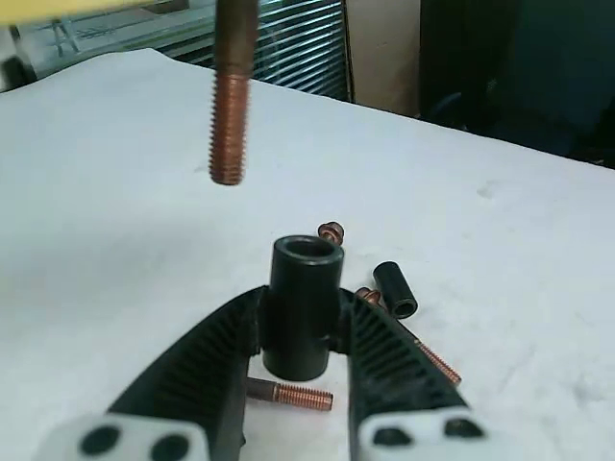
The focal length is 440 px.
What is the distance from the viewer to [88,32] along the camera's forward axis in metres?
0.690

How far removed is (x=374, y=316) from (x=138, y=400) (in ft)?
0.186

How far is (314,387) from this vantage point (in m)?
0.230

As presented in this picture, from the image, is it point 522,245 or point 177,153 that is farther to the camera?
point 177,153

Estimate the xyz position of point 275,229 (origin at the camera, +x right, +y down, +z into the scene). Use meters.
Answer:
(-0.022, 0.004, 0.337)

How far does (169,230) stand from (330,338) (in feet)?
0.824

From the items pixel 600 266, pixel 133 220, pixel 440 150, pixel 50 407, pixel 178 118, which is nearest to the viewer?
pixel 50 407

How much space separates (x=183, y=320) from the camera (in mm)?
269

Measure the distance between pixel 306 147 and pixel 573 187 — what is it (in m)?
0.234

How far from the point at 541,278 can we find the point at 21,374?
1.032ft

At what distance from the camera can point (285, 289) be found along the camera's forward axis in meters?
0.107

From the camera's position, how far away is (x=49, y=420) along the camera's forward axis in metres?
0.219

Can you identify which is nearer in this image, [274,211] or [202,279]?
[202,279]

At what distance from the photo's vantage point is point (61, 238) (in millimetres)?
336

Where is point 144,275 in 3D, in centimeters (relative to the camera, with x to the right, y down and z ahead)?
(-10.9, 3.6, 30.2)

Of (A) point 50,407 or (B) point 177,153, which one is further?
(B) point 177,153

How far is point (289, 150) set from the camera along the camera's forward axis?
0.428m

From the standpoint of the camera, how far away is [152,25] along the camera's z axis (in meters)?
0.758

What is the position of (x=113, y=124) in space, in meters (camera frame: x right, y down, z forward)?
(-0.212, -0.111, 0.491)

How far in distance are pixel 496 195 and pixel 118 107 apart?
432 millimetres

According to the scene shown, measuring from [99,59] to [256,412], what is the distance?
0.645m

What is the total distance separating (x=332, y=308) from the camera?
0.112 m

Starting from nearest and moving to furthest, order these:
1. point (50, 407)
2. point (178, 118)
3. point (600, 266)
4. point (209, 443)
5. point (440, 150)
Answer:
point (209, 443) → point (50, 407) → point (600, 266) → point (440, 150) → point (178, 118)
